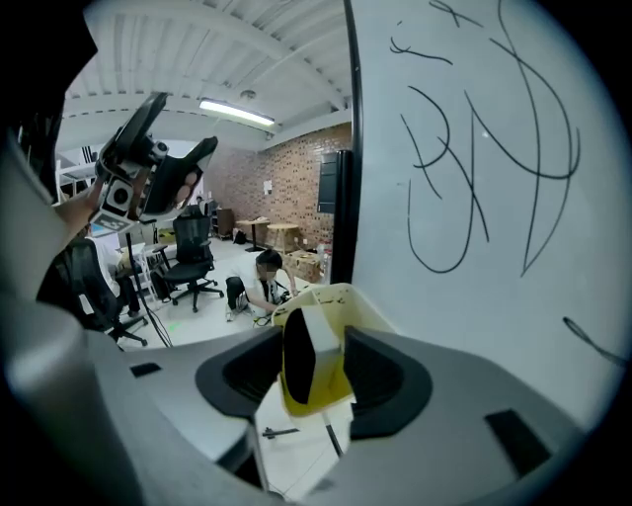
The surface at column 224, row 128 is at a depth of 2.3 metres.
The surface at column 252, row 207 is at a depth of 3.8 metres.
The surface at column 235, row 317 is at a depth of 1.4 metres.
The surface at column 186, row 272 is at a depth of 1.4 metres.
